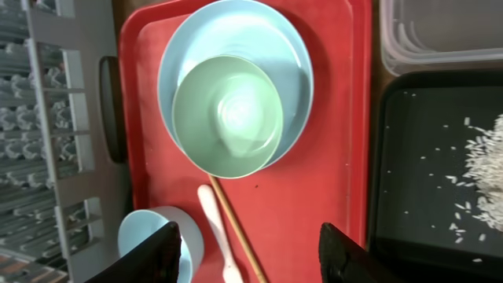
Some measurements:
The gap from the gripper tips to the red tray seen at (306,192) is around 19.3 centimeters.
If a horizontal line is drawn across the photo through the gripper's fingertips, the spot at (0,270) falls below it.
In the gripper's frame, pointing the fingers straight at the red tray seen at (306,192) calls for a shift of 6.2 centimeters to the right and 9.4 centimeters down.
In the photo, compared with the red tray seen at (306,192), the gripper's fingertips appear lower.
